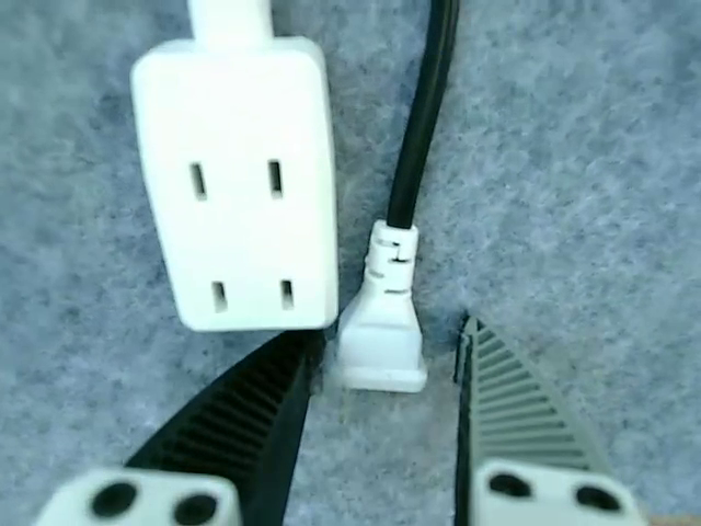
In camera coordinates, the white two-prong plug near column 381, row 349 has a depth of 11 centimetres.
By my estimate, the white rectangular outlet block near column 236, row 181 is 8 centimetres from the camera.
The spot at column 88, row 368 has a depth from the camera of 12 centimetres.
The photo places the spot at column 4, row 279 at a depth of 11 centimetres.
